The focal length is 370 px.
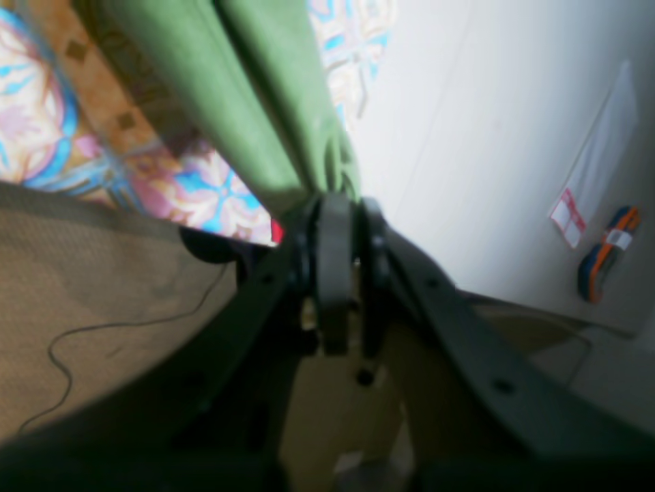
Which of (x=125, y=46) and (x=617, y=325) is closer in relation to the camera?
(x=125, y=46)

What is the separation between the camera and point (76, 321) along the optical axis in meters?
0.92

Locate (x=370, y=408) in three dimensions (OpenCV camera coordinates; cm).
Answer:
(20.1, 75.5, 173.3)

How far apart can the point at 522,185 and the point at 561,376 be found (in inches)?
24.21

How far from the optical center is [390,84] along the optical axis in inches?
11.52

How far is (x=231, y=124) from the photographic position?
4.91 inches

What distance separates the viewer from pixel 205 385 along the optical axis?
0.185ft

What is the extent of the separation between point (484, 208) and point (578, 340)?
0.66 meters

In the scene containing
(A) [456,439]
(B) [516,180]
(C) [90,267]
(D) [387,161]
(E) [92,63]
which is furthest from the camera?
(C) [90,267]

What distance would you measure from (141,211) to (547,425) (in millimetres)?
219

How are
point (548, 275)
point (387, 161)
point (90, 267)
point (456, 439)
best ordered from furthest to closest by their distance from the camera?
point (90, 267) → point (548, 275) → point (387, 161) → point (456, 439)

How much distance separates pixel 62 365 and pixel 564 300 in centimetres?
113.5

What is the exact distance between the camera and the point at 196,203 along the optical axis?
9.14 inches

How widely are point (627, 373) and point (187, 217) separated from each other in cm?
91.5

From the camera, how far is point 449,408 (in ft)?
0.21

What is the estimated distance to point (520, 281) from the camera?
547mm

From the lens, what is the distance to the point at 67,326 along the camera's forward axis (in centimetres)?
91.7

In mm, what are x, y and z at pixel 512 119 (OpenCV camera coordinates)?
(206, -141, 406)

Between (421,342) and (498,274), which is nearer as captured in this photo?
(421,342)

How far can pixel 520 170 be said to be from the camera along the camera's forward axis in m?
0.45

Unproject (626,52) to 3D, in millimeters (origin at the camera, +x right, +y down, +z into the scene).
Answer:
(450, -291, 535)

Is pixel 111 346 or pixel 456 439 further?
pixel 111 346
